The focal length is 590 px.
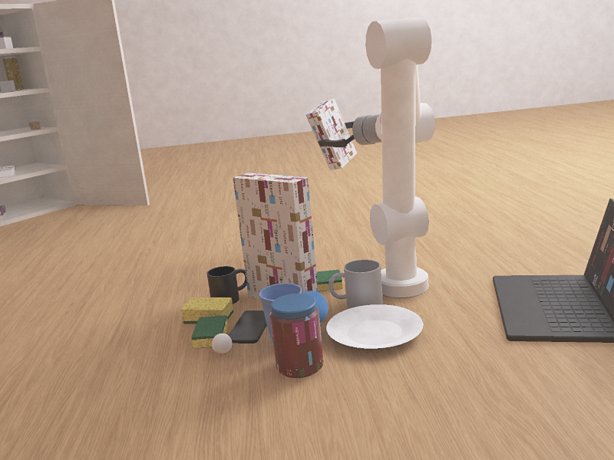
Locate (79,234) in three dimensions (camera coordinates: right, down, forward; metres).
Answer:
(-0.812, 0.015, 2.117)

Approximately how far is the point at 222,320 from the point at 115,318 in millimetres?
294

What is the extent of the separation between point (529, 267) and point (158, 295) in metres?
0.922

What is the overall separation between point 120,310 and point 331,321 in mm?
536

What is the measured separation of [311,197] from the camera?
7.628 feet

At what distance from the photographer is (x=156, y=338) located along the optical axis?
1.266 m

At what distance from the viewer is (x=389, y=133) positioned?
125.1cm

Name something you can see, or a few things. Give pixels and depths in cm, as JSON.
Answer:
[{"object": "phone", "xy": [249, 327], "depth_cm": 125.6}, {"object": "box", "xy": [331, 130], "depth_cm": 161.3}, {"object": "laptop", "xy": [563, 298], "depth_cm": 124.3}]

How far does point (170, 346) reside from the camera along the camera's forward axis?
4.012 feet

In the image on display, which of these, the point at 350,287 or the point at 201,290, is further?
the point at 201,290

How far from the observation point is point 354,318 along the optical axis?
4.101 ft

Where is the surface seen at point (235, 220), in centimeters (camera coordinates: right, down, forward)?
(-25.5, -3.4, 210.6)

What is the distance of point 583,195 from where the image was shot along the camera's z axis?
6.576 ft

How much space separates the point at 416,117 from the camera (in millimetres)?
1379

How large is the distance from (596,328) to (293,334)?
571 mm

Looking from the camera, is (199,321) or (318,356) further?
(199,321)

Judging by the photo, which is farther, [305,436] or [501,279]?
[501,279]

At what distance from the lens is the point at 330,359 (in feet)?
3.663
